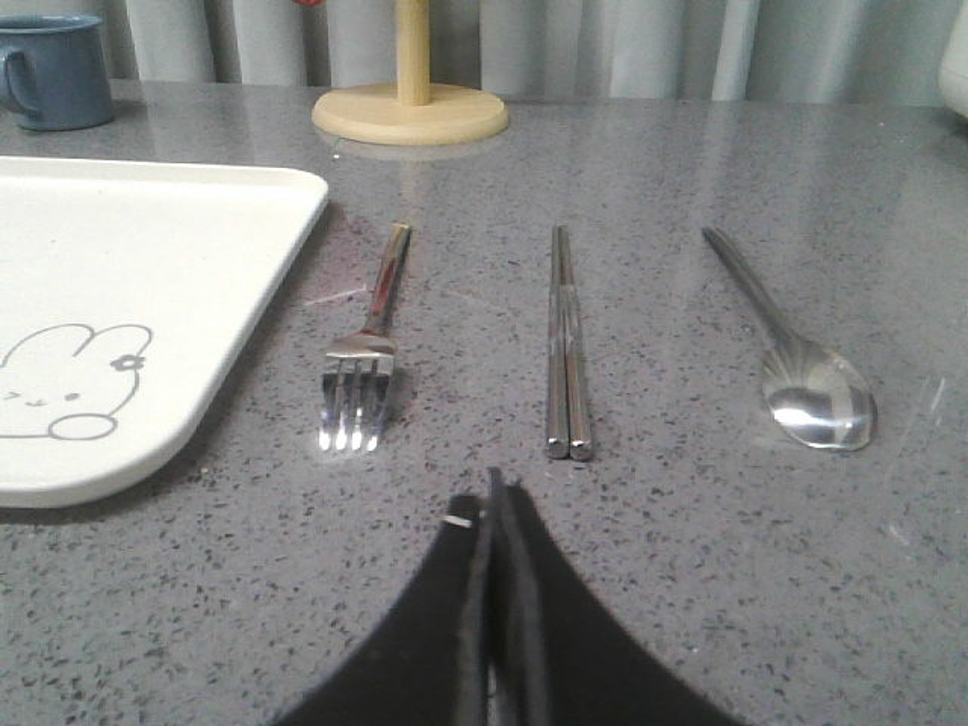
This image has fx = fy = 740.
<question>Give me the side offset to the long-handled spoon at (794, 365), measured from the fingertips. Report lengths in metres.</question>
<answer>Roughly 0.115 m to the right.</answer>
<question>Q: lateral offset of the fork at (366, 345) from the end effector's fingertips. Report lengths in metres.</question>
<answer>Estimate: 0.043 m to the left.</answer>
<question>Depth of the long-handled spoon at (794, 365) from the viewer, in metres?</question>
<answer>I'd say 0.284 m.</answer>
<question>Is the gripper going to be short of the fork at (366, 345) even after moving 0.11 m in the direction it points?</question>
<answer>Yep</answer>
